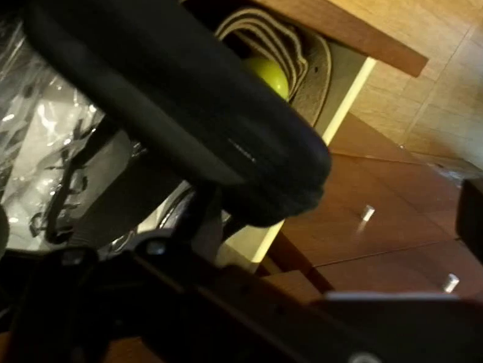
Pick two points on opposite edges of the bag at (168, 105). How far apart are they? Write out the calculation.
Actual size ≈ 4.1 cm
Endpoints: (138, 140), (222, 43)
Apparent size = sqrt((222 - 138)^2 + (140 - 43)^2) = 128 px
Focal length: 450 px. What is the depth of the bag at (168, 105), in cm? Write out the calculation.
Distance = focal length * actual size / apparent size = 450 * 4.1 / 128 = 14.4 cm
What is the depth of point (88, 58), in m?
0.136
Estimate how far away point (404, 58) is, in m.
0.281
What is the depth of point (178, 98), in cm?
14.2
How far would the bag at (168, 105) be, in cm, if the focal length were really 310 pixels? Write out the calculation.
Distance = focal length * actual size / apparent size = 310 * 4.1 / 128 = 9.9 cm
